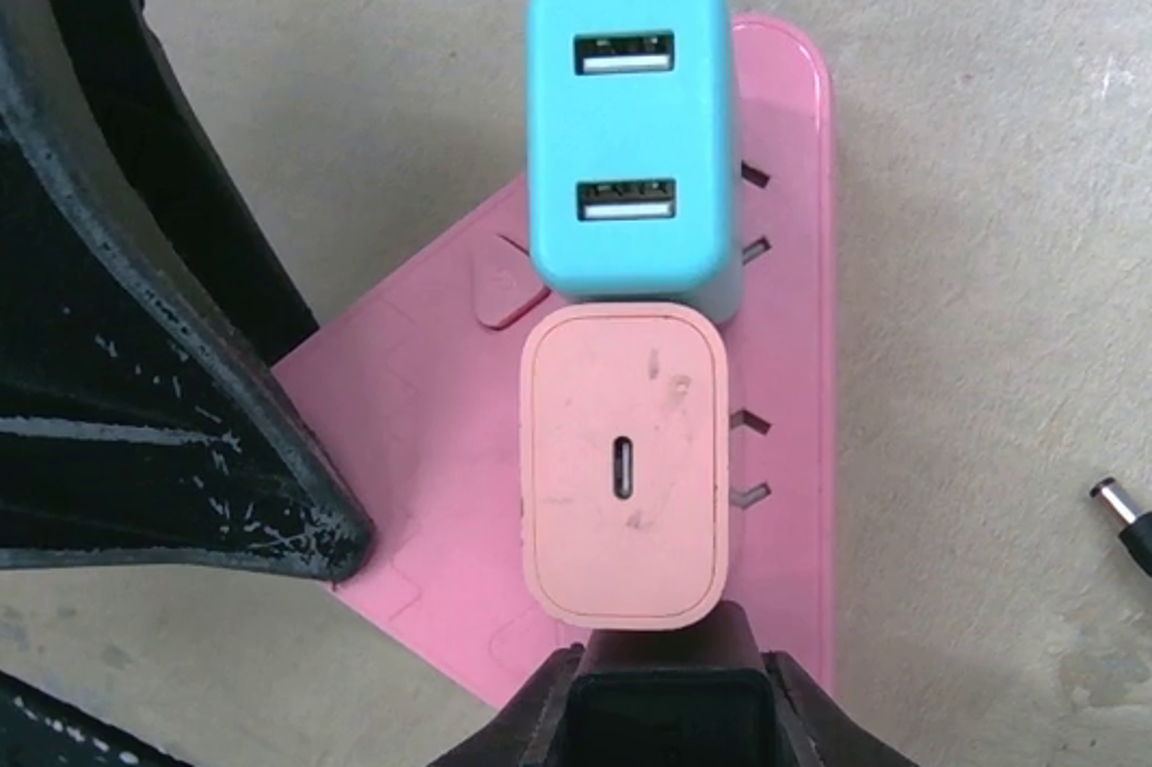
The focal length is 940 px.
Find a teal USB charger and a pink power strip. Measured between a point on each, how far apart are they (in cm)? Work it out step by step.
Teal USB charger: at (634, 113), depth ≈ 11.4 cm
Pink power strip: at (398, 383), depth ≈ 16.6 cm
Gap in the image plane ≈ 5.2 cm
Depth gap = 16.6 - 11.4 = 5.2 cm
Total distance = √(gap in the image plane² + depth gap²) = √(5.2² + 5.2²) = 7.4 cm
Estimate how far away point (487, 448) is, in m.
0.16
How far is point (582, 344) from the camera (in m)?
0.12
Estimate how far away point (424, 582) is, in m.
0.17
